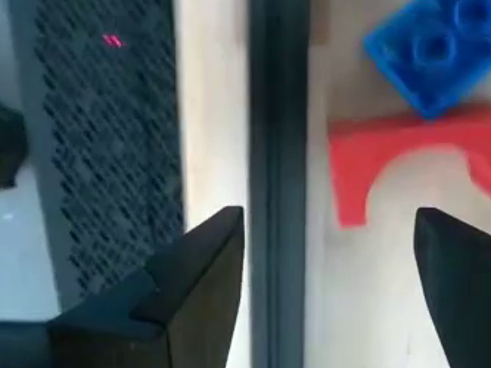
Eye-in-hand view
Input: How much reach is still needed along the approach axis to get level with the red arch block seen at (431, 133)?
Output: 43 mm
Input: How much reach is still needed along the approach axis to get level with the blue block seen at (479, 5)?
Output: 57 mm
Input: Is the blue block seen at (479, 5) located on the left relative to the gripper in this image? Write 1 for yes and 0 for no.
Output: 0
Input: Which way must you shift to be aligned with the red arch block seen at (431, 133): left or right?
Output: right
